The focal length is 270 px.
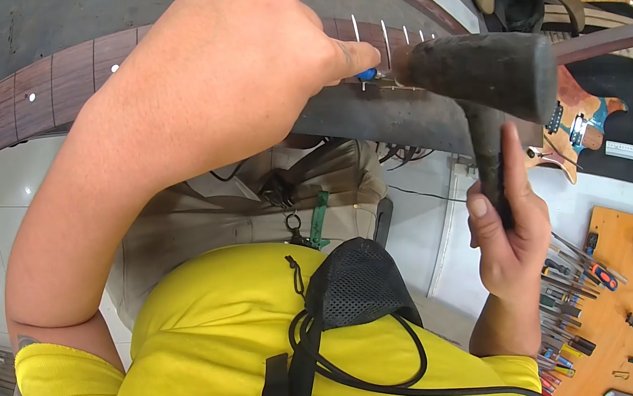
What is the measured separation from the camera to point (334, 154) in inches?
22.21

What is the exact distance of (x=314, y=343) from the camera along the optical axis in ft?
0.619

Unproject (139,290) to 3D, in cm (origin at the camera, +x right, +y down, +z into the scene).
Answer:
(-25.3, 13.7, 30.2)

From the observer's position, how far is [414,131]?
0.290 meters

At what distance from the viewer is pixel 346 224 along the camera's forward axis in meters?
0.498

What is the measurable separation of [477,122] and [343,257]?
0.202 metres

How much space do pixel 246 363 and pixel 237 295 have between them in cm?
9.5

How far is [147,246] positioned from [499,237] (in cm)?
40.3

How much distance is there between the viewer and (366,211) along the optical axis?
21.07 inches

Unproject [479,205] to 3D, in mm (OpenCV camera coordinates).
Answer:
(126, 6, 176)

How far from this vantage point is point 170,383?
0.144 metres

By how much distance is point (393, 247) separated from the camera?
3.504ft

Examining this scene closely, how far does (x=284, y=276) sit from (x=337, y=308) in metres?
0.093

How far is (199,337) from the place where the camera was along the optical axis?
0.201 m

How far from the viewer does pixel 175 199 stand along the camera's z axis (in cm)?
35.4

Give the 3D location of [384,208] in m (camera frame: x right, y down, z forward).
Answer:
(0.270, 0.042, 1.021)
